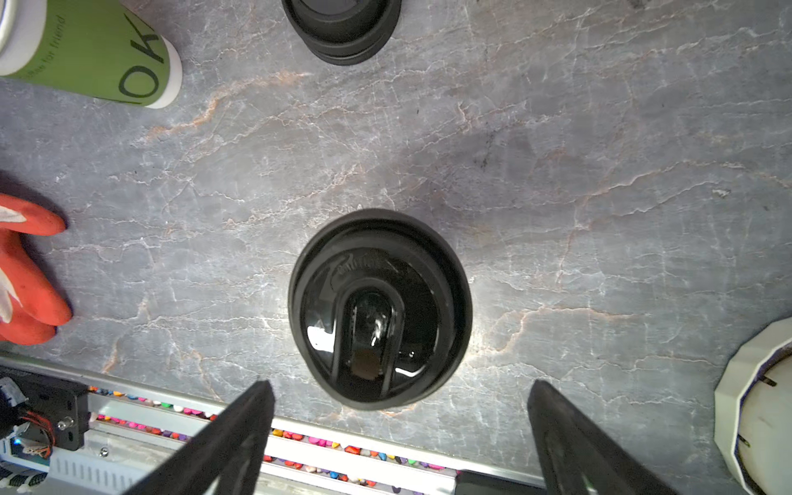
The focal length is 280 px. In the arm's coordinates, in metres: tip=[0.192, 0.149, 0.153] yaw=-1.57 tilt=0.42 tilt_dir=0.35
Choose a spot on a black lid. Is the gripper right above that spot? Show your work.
Black lid: at (380, 315)
Going straight down, the gripper lands at: (407, 368)
Error right in the picture ~ -0.010 m
Error up in the picture ~ 0.021 m
Picture right, in the arm's axes = (cos(yaw), sin(yaw)) = (cos(-1.57), sin(-1.57)) = (0.001, -1.000)
Picture up, in the arm's axes = (-sin(yaw), cos(yaw)) = (1.000, 0.001)
Move = error right * picture right + error up * picture up = -0.010 * (0.001, -1.000) + 0.021 * (1.000, 0.001) = (0.021, 0.010) m
New position = tip + move = (0.192, 0.149) + (0.021, 0.010) = (0.213, 0.159) m
Distance to move = sqrt(0.021**2 + 0.010**2) = 0.023 m
Lined up (within 0.02 m)? 0.023 >= 0.02, so no
